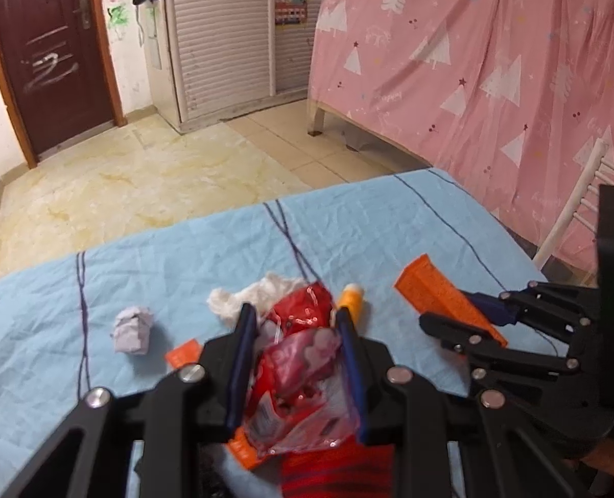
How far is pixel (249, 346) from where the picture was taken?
Maybe 95 millimetres.
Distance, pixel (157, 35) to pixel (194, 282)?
I'd say 2025 millimetres.
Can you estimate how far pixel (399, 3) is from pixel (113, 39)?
Best guess: 1950 millimetres.
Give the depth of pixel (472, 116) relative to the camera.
Roughly 1141 millimetres from the viewpoint.
